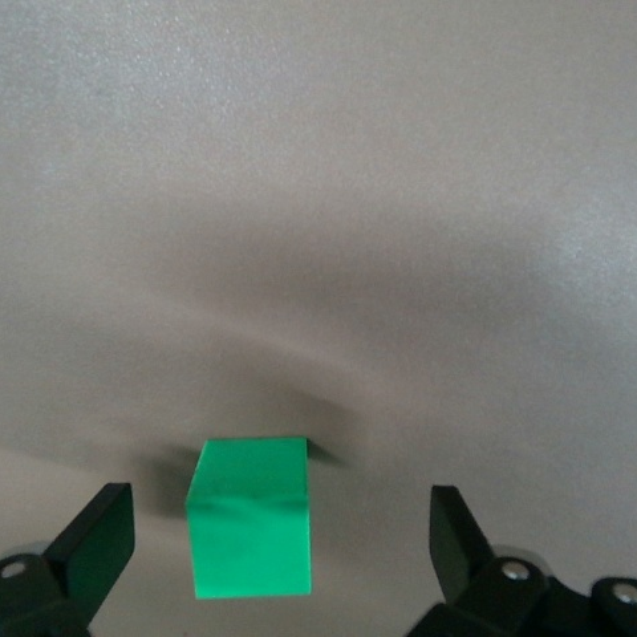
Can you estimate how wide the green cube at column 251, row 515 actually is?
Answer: I'd put it at 3.2 centimetres.
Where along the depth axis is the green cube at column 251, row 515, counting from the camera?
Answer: It's about 13.5 centimetres away.
